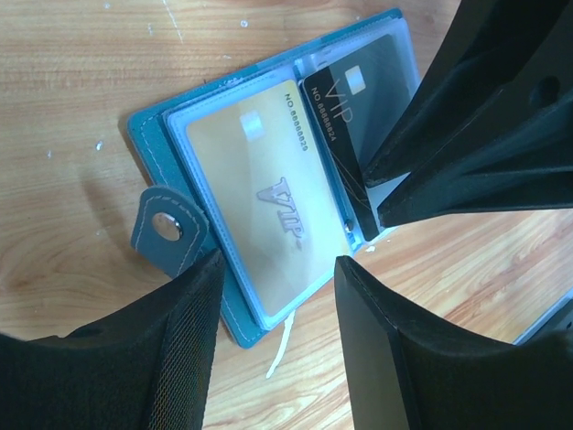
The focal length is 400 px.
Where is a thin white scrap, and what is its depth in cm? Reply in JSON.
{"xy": [291, 317], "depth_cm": 18.7}
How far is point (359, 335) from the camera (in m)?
0.103
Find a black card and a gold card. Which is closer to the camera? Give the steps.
Black card: pixel (355, 91), depth: about 17.9 cm
Gold card: pixel (253, 139), depth: about 15.3 cm
Depths: 15.3 < 17.9
Closer: gold card
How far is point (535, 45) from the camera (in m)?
0.142
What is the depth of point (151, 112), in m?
0.135
